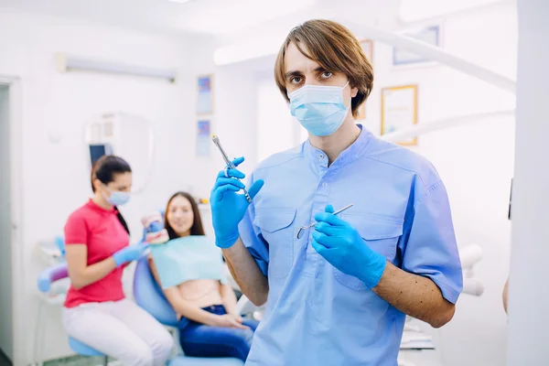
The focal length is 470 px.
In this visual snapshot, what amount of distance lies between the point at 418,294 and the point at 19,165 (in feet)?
9.89

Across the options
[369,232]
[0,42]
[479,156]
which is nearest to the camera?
[369,232]

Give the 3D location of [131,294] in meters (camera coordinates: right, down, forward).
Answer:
(-1.09, 0.85, 3.61)

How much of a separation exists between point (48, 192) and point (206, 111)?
133 cm

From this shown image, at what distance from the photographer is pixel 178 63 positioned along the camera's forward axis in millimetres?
3979

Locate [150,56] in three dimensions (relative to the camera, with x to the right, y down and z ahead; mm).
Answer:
(-996, -1018, 3807)

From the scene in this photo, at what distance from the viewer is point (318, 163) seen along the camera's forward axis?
1148mm

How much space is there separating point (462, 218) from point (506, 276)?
33 centimetres

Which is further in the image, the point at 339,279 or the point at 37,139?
the point at 37,139

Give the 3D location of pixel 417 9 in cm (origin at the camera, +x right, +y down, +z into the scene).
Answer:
(66, -81, 220)

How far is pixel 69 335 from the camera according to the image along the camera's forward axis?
2.30 m

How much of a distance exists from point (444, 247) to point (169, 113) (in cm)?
330

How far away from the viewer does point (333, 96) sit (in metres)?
1.09

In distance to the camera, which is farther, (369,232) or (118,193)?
(118,193)

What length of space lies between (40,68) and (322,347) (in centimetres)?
302

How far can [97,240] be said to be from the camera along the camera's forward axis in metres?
2.38

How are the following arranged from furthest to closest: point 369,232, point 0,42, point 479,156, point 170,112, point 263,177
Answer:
point 170,112
point 0,42
point 479,156
point 263,177
point 369,232

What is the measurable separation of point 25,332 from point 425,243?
312 cm

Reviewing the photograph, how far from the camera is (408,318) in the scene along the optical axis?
198 centimetres

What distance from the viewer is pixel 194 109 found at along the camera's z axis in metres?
4.00

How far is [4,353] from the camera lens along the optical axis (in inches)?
135

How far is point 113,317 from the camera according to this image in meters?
2.30

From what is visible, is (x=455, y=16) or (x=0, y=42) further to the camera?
(x=0, y=42)
